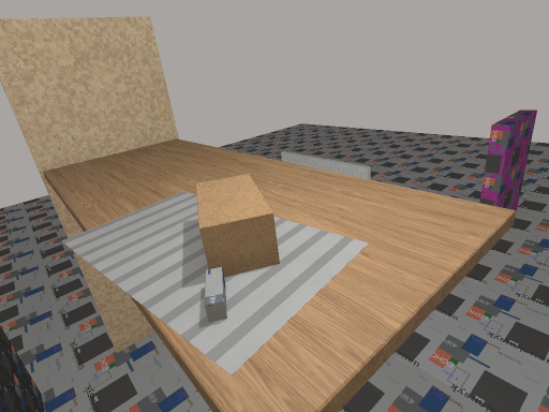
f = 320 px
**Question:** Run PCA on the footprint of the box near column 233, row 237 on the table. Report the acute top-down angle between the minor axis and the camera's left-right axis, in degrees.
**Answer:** approx. 11 degrees

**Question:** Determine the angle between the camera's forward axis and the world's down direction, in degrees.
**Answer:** approx. 66 degrees

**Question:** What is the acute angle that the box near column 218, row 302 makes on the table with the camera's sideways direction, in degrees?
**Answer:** approx. 80 degrees

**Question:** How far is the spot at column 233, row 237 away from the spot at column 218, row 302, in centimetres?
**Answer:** approx. 10 centimetres

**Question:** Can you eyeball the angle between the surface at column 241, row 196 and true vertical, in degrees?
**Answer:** approx. 90 degrees

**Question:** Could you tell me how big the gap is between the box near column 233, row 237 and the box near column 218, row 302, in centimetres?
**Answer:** approx. 1 centimetre

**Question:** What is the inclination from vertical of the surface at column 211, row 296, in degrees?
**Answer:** approx. 90 degrees

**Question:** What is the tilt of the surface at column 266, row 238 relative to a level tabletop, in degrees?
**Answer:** approx. 90 degrees

